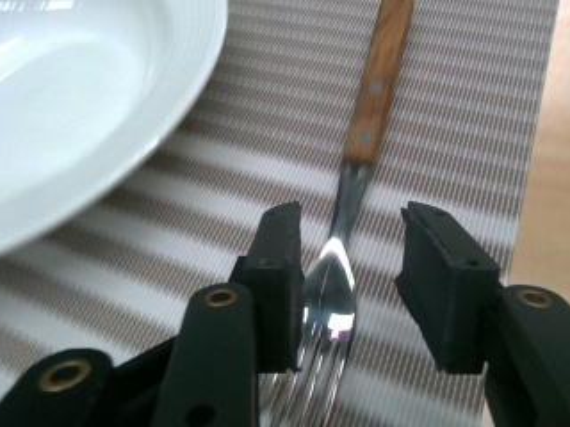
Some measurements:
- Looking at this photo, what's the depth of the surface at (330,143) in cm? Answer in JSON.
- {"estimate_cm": 16.6}
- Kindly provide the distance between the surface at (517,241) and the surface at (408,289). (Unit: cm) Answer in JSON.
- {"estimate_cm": 6.4}
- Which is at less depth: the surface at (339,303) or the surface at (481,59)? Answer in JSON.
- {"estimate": "surface at (339,303)"}
